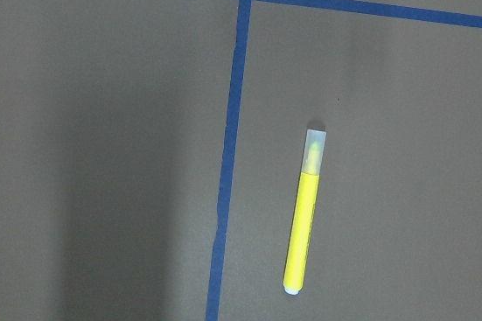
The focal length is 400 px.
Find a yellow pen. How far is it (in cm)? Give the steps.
Location: (304, 226)
Endpoints: (291, 294), (317, 130)
Span in the image = sqrt((317 - 291)^2 + (294 - 130)^2) = 166 px
True span: about 13.8 cm
Distance = focal length * true span / span in the image = 400 * 13.8 / 166 = 33.3 cm
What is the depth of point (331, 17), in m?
0.334
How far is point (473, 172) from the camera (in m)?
0.347
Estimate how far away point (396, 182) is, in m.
0.342
